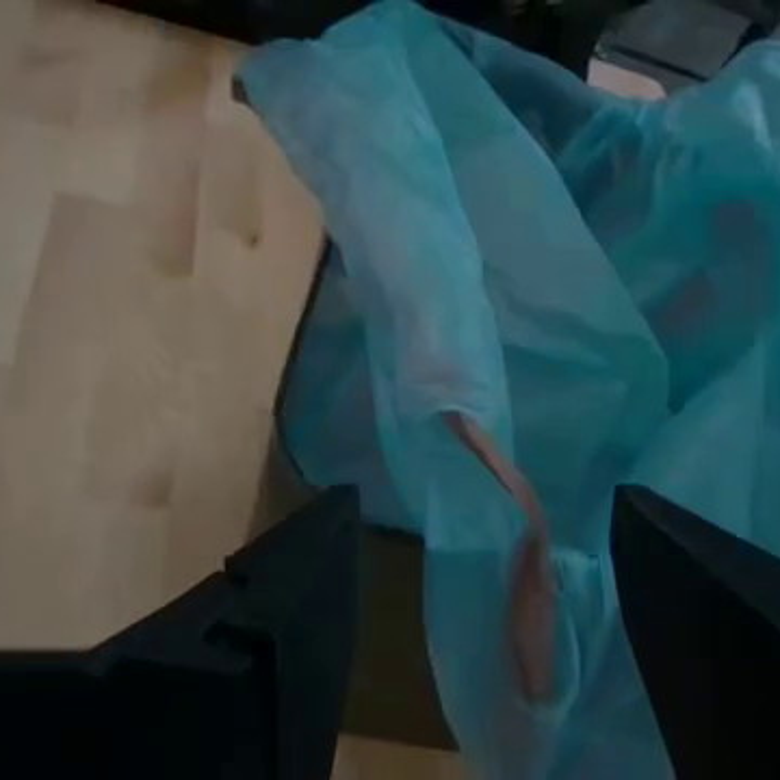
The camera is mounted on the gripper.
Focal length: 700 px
gripper axis vs the blue bag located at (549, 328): inside 1 cm?
no
How much farther forward along the gripper's axis is the blue bag than the fingertips in cm? Round it.
7
